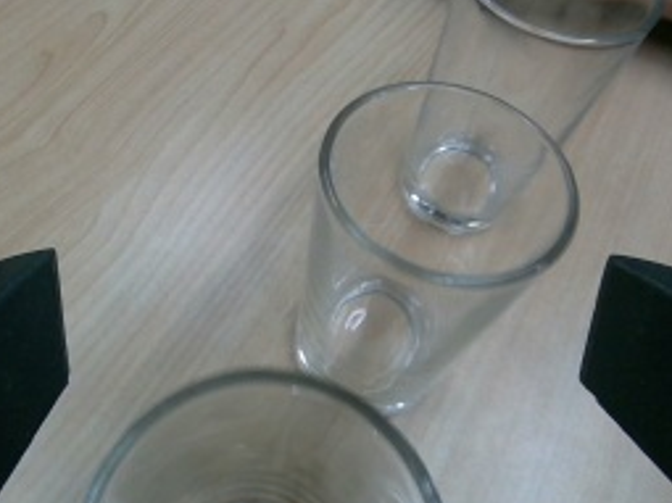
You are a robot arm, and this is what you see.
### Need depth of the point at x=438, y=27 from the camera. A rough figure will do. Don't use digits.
thirty-five centimetres

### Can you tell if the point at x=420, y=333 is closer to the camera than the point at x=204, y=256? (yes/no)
yes

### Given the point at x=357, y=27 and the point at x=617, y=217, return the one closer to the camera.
the point at x=617, y=217

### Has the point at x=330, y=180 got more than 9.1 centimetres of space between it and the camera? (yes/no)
yes

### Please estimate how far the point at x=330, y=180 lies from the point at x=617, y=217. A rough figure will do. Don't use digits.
twenty centimetres

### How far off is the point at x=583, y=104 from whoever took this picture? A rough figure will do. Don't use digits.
twenty centimetres

